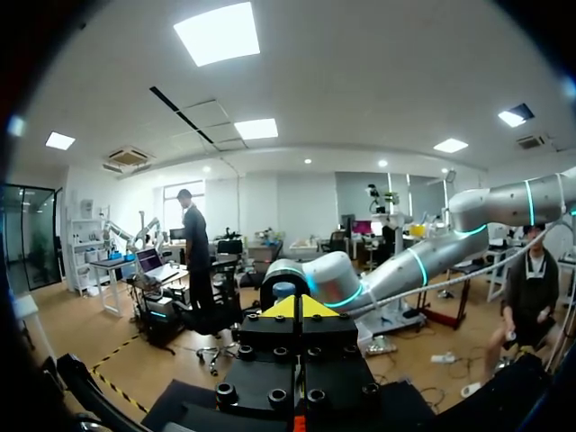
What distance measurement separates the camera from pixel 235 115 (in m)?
2.156

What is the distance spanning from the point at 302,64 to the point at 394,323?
2.753m

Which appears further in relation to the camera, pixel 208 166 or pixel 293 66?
pixel 208 166

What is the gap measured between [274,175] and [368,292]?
4.775 metres

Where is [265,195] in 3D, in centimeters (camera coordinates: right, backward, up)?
(-82.4, -484.2, 75.8)

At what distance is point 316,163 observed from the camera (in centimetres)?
423.5

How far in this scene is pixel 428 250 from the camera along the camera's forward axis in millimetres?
363

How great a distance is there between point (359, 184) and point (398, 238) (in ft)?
11.546

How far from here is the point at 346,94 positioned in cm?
179.9

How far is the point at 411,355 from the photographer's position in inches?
46.60

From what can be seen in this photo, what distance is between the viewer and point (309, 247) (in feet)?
10.834

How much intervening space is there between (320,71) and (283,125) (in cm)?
127.5

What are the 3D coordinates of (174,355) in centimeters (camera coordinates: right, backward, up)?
(-117.3, -122.0, -124.0)

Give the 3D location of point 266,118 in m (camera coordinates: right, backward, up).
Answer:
(-0.421, -2.342, 1.487)

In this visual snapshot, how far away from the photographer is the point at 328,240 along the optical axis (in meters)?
4.738

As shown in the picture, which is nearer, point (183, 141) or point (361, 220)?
point (183, 141)

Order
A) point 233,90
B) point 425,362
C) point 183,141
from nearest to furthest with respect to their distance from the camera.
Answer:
point 425,362
point 233,90
point 183,141

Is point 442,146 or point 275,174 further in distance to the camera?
point 275,174

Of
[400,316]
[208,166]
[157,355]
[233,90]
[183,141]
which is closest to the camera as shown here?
[157,355]

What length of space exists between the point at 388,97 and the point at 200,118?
2.428m

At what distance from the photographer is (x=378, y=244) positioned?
14.103 ft

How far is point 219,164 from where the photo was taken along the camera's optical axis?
373.9cm

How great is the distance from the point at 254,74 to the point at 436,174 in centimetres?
574.9
